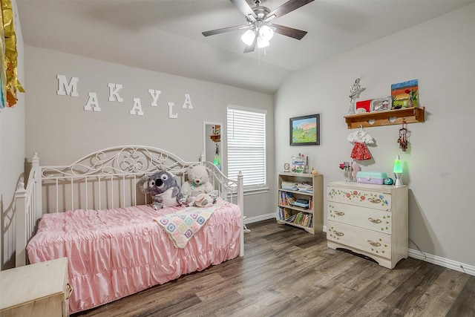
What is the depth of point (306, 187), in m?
3.495
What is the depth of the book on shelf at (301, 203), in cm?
353.5
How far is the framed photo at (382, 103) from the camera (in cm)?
274.1
